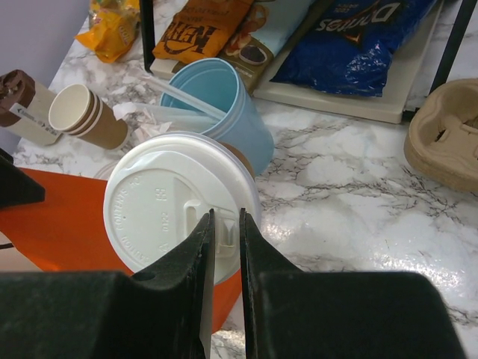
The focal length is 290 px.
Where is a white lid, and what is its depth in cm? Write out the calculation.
Location: (180, 175)
Endpoints: (105, 194), (259, 215)
Size in pixels = sqrt((259 - 105)^2 + (215 - 194)^2) = 155 px
True size ≈ 8.4 cm
Depth = focal length * true size / size in pixels = 290 * 8.4 / 155 = 15.7 cm
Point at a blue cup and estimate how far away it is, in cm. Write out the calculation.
Location: (211, 80)
Endpoints: (193, 63), (263, 171)
Size in pixels = sqrt((263 - 193)^2 + (171 - 63)^2) = 129 px
True size ≈ 18.1 cm
Depth = focal length * true size / size in pixels = 290 * 18.1 / 129 = 40.7 cm
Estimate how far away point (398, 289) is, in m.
0.03
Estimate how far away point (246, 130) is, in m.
0.36
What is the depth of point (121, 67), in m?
0.66
